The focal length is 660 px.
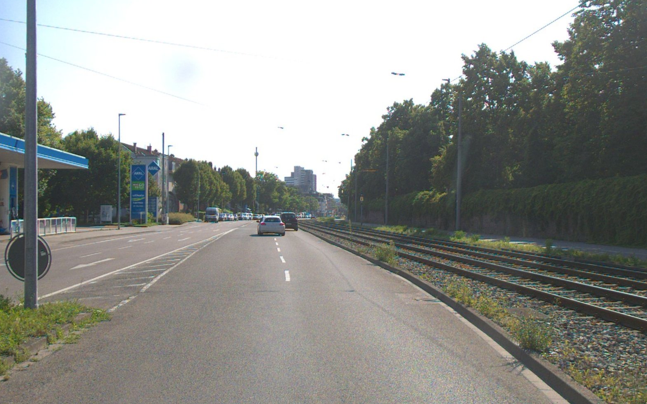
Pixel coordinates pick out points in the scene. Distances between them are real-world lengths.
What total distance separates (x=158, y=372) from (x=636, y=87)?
34982 mm

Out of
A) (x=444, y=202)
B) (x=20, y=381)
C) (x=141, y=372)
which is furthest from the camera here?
(x=444, y=202)

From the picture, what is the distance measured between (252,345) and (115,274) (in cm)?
984

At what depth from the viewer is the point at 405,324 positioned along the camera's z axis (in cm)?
937

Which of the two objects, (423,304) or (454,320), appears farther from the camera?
(423,304)

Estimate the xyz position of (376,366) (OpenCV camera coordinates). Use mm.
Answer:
(534, 1579, 6655)

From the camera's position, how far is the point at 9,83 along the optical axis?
63455mm

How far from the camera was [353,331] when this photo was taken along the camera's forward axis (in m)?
8.85

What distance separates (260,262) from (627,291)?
10870 millimetres

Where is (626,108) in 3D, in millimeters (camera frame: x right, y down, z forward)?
(15619, -4627, 34668)

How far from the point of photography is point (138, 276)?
16.0m

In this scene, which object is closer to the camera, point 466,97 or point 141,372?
point 141,372

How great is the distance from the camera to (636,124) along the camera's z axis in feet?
112

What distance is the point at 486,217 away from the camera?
48.6 metres

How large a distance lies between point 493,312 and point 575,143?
2999 centimetres

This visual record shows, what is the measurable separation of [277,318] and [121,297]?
12.2 ft

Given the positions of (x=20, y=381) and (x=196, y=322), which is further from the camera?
(x=196, y=322)

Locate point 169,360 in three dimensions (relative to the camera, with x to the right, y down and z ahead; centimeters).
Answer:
(-160, 157, 685)

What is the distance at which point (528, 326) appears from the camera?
24.3 feet

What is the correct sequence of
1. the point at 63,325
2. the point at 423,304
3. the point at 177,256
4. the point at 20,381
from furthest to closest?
the point at 177,256 > the point at 423,304 > the point at 63,325 > the point at 20,381

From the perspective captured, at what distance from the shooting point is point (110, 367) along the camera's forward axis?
6523 millimetres

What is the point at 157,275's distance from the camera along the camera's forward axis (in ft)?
53.2

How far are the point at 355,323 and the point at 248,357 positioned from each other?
2.64m
